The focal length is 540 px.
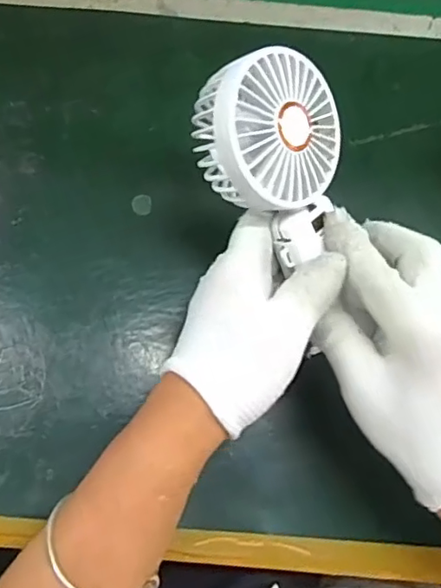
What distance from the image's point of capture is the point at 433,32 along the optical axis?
484 mm

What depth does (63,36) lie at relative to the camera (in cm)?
42.1

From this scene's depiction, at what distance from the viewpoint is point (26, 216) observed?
379 millimetres

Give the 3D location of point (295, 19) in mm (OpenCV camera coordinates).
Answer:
(68, -247, 470)

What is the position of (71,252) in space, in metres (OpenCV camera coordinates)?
(-0.107, -0.030, 0.377)

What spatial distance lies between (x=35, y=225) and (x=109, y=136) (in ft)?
0.30

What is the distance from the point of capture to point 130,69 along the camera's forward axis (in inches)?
16.59

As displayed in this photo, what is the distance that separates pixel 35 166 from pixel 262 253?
0.19 metres

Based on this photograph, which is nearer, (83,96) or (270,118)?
(270,118)

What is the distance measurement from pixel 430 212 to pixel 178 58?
0.23 m

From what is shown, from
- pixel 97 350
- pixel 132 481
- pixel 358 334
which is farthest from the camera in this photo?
pixel 97 350

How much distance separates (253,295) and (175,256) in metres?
0.10

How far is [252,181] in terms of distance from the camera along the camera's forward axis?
0.28 metres

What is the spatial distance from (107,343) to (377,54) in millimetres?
333

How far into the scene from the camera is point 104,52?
1.386ft

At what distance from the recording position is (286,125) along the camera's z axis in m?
0.29

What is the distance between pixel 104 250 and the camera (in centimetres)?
38.2

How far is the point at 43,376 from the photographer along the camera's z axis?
1.163ft

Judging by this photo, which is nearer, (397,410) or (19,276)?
(397,410)

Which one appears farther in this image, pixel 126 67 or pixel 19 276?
pixel 126 67

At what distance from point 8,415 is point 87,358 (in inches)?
2.39

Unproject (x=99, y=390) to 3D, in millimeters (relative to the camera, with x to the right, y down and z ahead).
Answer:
(-80, 61, 356)

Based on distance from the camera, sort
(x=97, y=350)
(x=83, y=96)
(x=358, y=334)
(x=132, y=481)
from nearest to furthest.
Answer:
1. (x=132, y=481)
2. (x=358, y=334)
3. (x=97, y=350)
4. (x=83, y=96)
